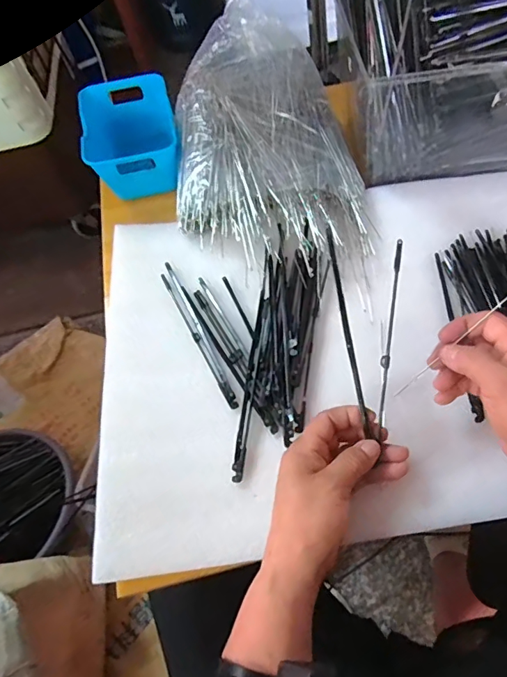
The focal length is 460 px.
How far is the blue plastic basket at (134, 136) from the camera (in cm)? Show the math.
Edges: (129, 77), (129, 200)
Actual size ≈ 15.0 cm
Size in the image = 200 − 77 = 123 px
Depth = focal length × actual size / size in the image = 460 × 15.0 / 123 = 56.1 cm
